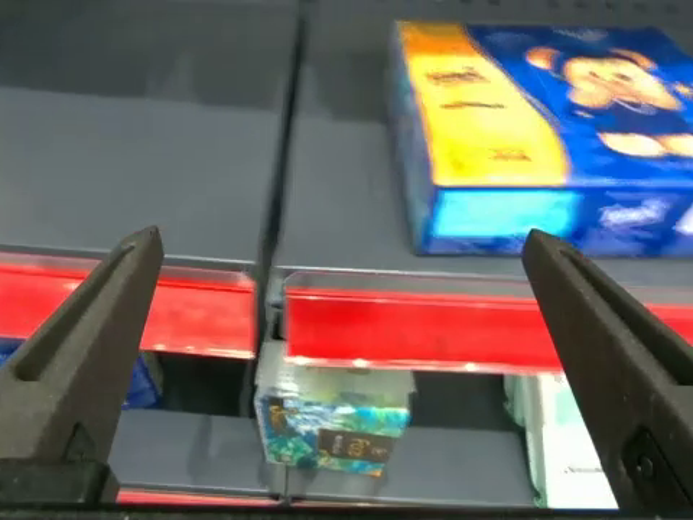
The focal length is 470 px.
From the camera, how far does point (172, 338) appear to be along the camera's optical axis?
228 millimetres

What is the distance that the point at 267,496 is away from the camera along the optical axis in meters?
0.55

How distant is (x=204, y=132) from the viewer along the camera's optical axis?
287mm

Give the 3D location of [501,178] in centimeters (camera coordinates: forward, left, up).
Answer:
(20.4, -6.4, 3.4)

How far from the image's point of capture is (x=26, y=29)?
13.69 inches

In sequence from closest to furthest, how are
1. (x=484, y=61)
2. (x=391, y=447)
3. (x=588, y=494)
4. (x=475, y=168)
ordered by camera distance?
(x=475, y=168) < (x=484, y=61) < (x=391, y=447) < (x=588, y=494)

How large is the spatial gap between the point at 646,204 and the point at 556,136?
4.8cm

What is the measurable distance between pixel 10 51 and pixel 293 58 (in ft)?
0.69

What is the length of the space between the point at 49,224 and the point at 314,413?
282mm

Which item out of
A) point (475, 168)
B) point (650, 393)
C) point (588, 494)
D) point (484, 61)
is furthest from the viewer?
point (588, 494)

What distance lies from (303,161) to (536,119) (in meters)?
0.12

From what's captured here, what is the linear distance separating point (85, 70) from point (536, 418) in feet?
1.90

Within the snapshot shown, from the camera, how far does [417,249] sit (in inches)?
9.29

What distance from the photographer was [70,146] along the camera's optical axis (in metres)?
0.27

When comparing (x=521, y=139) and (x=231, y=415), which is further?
(x=231, y=415)

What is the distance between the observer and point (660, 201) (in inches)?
8.54

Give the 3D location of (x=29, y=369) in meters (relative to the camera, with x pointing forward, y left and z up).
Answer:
(0.075, 0.053, -0.018)

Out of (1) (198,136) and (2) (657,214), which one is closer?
(2) (657,214)

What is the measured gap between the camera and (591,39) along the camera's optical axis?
0.28 m

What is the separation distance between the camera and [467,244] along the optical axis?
232 mm

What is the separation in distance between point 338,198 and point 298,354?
0.09 metres

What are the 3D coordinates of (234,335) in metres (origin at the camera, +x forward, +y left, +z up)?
(0.228, 0.055, -0.037)

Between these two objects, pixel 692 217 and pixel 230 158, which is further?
pixel 230 158
